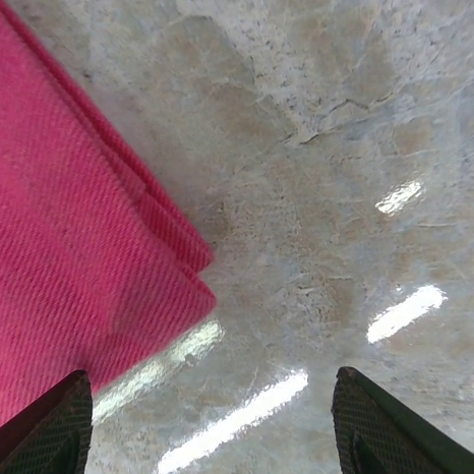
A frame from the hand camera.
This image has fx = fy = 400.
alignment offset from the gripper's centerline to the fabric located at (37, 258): Left: 42mm and up: 28mm
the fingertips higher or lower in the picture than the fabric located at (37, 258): Lower
